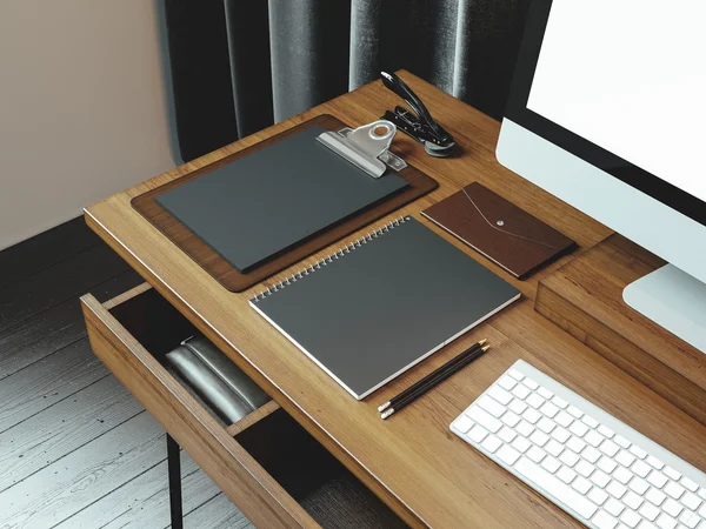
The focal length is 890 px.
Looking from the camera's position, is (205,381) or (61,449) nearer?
(205,381)

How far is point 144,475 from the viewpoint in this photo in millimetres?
1590

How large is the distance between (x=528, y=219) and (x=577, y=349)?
8.7 inches

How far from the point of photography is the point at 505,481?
2.74ft

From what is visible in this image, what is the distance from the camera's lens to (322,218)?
3.61 ft

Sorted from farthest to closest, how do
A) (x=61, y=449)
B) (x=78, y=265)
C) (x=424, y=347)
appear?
1. (x=78, y=265)
2. (x=61, y=449)
3. (x=424, y=347)

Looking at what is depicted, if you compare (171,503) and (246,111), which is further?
(246,111)

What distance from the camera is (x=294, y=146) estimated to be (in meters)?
1.22

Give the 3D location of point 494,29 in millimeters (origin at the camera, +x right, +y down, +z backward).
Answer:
(230, -381, -1450)

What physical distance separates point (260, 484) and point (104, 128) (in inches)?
54.3

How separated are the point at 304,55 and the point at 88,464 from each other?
87 cm

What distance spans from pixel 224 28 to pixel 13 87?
482 millimetres

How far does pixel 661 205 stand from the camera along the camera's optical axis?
2.93 feet

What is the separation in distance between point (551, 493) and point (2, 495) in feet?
3.57

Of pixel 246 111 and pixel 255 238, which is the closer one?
pixel 255 238

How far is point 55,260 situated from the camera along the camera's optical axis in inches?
79.0

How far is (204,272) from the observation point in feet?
3.43

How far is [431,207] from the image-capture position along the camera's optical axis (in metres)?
1.14

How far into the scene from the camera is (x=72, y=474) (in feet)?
5.20

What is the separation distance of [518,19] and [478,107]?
0.62 feet

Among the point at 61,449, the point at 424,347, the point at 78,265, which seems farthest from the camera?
the point at 78,265

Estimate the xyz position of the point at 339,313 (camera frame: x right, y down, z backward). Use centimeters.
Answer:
(-1, 5, -98)

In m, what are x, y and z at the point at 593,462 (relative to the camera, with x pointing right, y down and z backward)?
(0.23, 0.19, -0.84)
